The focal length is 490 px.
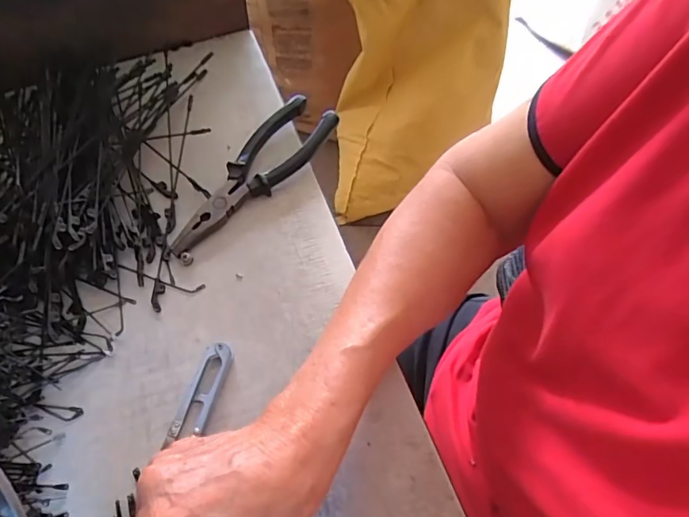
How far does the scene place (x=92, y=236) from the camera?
0.346m

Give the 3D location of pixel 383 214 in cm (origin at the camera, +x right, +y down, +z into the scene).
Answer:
(9.3, -11.1, 131.4)

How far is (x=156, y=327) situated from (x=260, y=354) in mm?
80

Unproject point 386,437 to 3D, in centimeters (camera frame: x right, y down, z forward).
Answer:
(2.5, 11.4, 31.3)

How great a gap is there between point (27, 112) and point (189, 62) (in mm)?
168

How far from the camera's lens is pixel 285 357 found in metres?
0.341

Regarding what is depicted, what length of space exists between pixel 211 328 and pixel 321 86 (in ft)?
3.639

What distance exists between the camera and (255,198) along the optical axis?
40.6 cm

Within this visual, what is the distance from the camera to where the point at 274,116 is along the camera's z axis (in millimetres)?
438

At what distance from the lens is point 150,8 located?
0.488 meters

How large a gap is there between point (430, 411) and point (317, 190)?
8.06 inches

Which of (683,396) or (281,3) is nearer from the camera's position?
(683,396)

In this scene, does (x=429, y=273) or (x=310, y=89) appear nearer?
(x=429, y=273)

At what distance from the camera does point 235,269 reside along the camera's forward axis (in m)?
0.373

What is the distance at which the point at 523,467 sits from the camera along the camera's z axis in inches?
11.81

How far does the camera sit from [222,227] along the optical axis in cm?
38.9

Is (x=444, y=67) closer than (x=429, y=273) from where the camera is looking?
No

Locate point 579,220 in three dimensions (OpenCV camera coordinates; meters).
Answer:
(0.113, -0.017, 0.264)

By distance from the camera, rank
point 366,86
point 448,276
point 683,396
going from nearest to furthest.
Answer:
1. point 683,396
2. point 448,276
3. point 366,86

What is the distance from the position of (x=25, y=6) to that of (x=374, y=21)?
0.691 m

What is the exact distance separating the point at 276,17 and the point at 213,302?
36.24 inches

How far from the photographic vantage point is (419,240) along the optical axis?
30.8 cm

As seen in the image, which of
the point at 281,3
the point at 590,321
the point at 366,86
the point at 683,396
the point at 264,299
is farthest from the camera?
the point at 366,86
